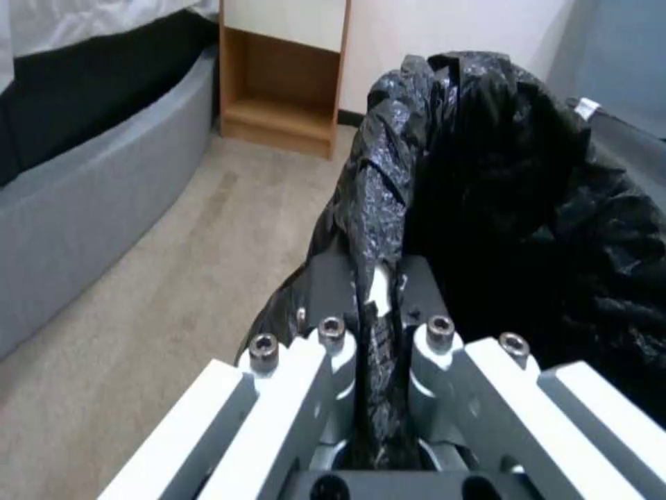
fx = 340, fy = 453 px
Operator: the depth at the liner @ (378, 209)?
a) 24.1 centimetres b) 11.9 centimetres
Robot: b
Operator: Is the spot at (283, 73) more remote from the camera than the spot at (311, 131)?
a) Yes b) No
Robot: a
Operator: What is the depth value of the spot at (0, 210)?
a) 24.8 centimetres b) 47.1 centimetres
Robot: b
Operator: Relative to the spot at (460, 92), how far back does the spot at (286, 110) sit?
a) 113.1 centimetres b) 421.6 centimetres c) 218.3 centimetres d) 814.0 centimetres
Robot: a
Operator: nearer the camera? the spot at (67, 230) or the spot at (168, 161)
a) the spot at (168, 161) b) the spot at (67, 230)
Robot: b
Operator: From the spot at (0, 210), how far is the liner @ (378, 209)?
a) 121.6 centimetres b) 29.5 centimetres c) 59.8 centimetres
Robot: c
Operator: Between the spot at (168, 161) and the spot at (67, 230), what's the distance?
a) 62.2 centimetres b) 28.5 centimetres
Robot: b
